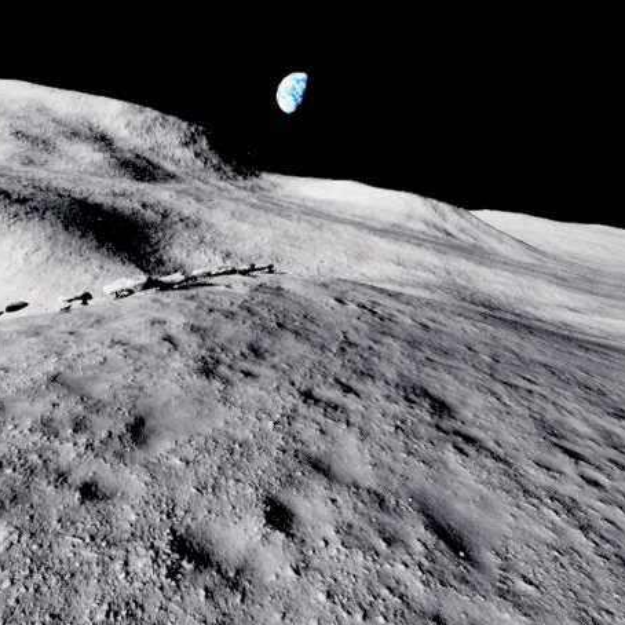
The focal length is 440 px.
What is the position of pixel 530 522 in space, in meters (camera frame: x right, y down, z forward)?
(2.80, 2.70, 5.66)

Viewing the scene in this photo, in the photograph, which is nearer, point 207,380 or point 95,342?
point 207,380

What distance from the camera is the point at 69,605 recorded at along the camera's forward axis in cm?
349

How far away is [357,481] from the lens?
582cm

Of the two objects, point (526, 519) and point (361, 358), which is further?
point (361, 358)

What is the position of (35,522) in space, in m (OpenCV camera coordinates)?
(-2.63, 2.00, 4.21)

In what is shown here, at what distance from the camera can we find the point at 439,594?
427cm

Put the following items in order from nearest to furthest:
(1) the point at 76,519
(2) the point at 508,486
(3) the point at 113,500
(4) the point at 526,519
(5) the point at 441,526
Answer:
(1) the point at 76,519 → (3) the point at 113,500 → (5) the point at 441,526 → (4) the point at 526,519 → (2) the point at 508,486

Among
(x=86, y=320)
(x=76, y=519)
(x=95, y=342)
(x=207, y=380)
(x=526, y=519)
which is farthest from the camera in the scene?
(x=86, y=320)

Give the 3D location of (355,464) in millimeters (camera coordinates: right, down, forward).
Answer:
(611, 2145, 6198)

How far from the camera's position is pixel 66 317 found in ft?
36.5

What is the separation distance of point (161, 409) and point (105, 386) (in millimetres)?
1141

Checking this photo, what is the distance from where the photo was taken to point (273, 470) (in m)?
5.72

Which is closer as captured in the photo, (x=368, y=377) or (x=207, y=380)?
(x=207, y=380)

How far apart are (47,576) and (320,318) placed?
1085 centimetres

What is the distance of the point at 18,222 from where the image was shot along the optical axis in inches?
2623

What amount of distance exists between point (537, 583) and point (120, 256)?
73343mm

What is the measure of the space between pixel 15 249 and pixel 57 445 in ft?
228

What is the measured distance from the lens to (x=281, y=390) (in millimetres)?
8170

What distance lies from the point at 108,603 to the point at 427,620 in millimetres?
2732

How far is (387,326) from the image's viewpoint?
578 inches

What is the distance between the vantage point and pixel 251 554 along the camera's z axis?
4.32 metres

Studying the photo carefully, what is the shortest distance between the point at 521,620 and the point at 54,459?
17.0ft
